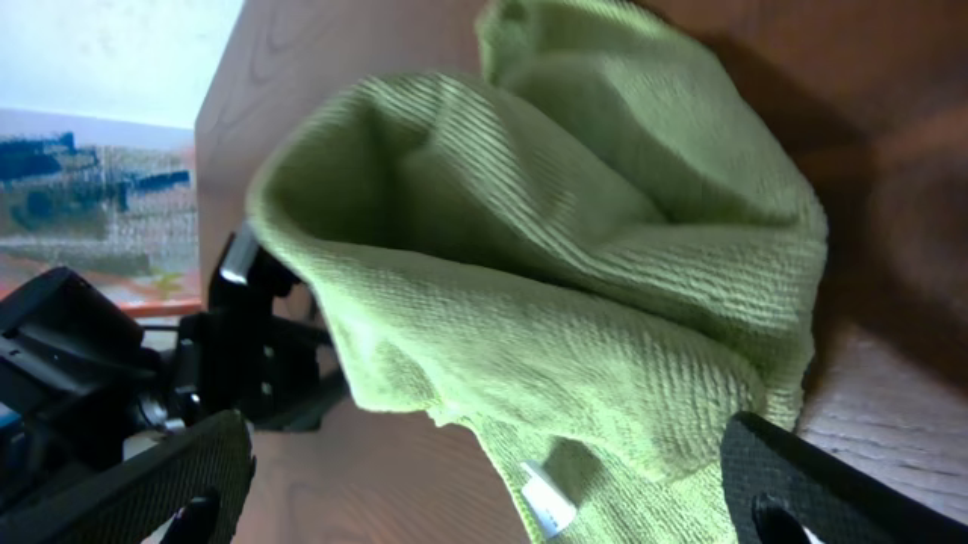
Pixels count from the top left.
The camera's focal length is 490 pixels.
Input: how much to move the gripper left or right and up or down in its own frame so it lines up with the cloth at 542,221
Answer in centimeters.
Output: Move 1.5 cm to the right and 3.3 cm up.
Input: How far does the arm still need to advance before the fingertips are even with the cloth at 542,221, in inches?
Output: 1.6 in.
